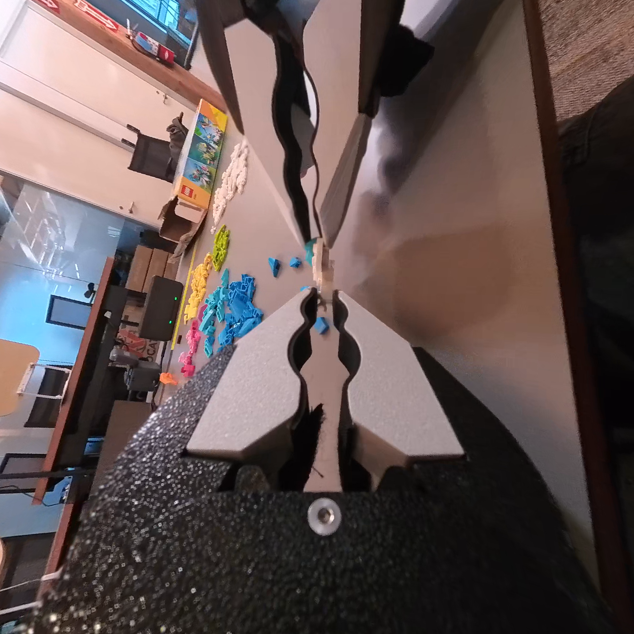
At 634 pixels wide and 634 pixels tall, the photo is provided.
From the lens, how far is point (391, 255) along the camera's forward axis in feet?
0.481

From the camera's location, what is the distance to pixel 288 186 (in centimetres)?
14.6

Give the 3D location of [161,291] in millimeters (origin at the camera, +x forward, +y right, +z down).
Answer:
(583, -318, -51)

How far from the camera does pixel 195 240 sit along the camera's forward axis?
24.66 inches

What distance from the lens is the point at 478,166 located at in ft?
0.388

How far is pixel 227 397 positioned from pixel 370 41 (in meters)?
0.139

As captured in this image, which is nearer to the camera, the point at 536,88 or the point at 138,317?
the point at 536,88

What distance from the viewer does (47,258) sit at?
317.5cm

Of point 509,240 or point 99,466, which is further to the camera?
point 99,466

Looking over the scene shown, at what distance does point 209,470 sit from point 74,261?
433.3 centimetres

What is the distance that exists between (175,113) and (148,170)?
223.6 cm

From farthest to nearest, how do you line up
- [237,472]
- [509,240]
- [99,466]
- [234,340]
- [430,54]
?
[99,466], [234,340], [430,54], [509,240], [237,472]

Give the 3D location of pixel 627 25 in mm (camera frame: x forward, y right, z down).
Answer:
(662, 732, -688)

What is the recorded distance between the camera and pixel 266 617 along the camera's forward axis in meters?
0.039

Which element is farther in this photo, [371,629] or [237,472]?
[237,472]

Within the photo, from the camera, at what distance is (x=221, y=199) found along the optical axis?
19.32 inches

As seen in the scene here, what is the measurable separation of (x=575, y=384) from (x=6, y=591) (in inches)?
115.98

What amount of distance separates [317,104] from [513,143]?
0.082 metres

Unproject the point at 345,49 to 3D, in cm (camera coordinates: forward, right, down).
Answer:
(11.3, 1.1, -10.6)

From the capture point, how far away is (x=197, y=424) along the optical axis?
7.0 centimetres

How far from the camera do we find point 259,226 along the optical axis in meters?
0.320

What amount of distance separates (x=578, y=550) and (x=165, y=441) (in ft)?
0.347

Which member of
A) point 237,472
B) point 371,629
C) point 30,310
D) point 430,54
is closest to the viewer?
point 371,629
